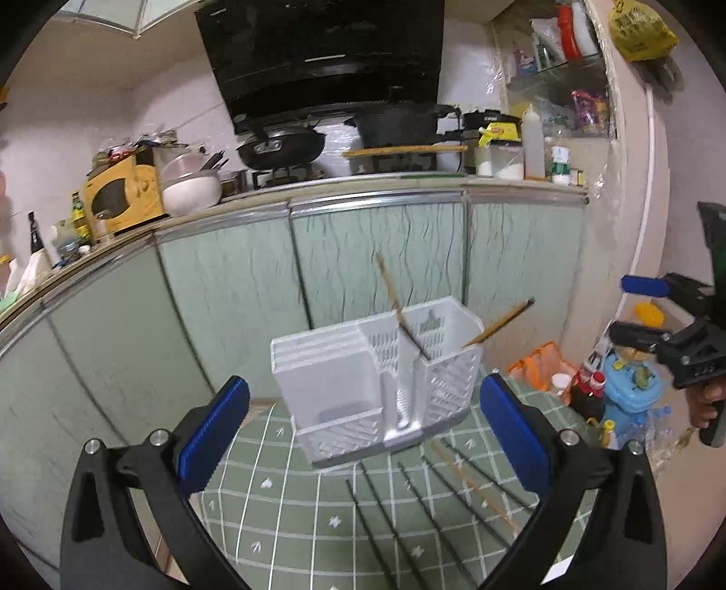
[INFO] sensor-to-white slotted utensil holder at (x=377, y=377) distance: 28.5cm.
[INFO] the white slotted utensil holder at (x=377, y=377) distance from the green checked cloth at (x=290, y=512): 21.9cm.
[INFO] the orange bag at (x=539, y=363) distance to camera: 73.6cm.
[INFO] the point at (x=243, y=122) or the green checked cloth at (x=290, y=512) in front: The green checked cloth at (x=290, y=512).
[INFO] est. distance the point at (x=563, y=224) to the orange bag at (x=539, y=363): 43.3cm.
[INFO] the point at (x=542, y=385) → the point at (x=415, y=465) length: 59.9cm.
[INFO] the point at (x=203, y=218) / the point at (x=269, y=339) distance: 41.2cm.
[INFO] distance camera to the point at (x=597, y=307): 65.0cm.
